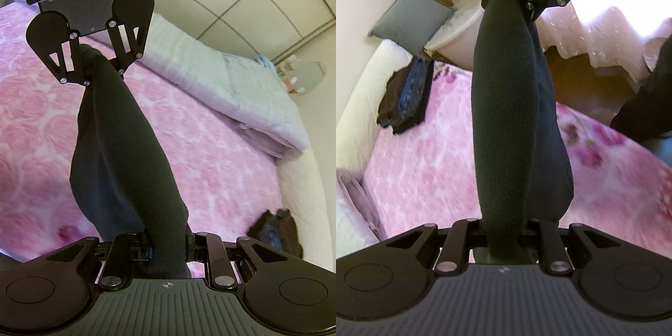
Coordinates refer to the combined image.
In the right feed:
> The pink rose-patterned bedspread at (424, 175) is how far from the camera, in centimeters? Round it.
69
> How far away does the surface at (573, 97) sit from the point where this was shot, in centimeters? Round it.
101
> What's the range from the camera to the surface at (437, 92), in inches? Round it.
29
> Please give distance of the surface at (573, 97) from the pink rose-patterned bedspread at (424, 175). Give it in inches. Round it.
35
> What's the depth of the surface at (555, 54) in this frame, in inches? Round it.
43
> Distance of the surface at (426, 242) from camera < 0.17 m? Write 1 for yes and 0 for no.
1
